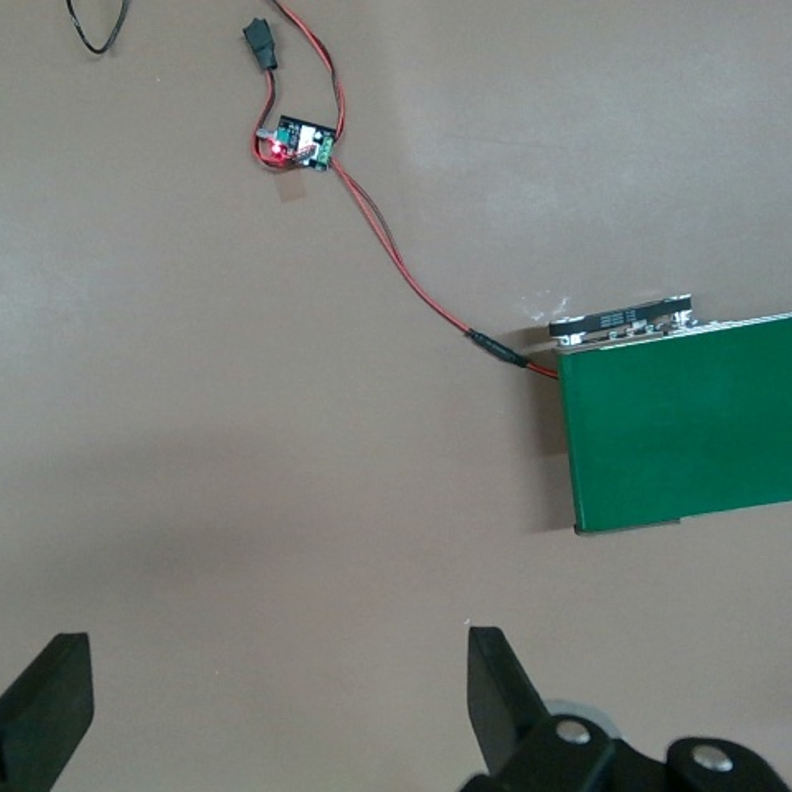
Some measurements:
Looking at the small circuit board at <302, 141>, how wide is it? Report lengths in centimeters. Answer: 3.5
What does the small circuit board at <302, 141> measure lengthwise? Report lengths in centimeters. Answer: 5.1
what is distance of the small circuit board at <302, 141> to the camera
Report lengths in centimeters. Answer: 53.4
